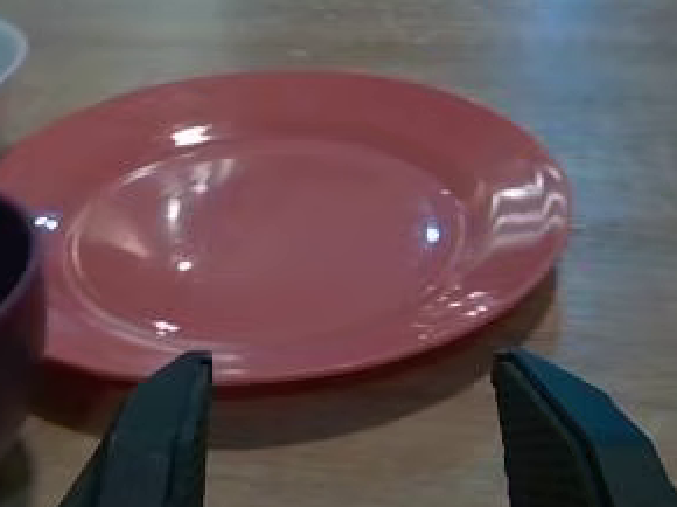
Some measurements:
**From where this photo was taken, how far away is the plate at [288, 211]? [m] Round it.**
approx. 0.33 metres

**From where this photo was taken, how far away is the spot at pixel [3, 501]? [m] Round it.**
approx. 0.22 metres

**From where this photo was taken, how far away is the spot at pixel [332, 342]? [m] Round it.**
approx. 0.26 metres

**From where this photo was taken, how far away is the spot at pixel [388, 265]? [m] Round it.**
approx. 0.30 metres

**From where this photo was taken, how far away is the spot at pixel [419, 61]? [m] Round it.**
approx. 0.45 metres

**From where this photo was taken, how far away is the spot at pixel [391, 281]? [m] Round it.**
approx. 0.29 metres

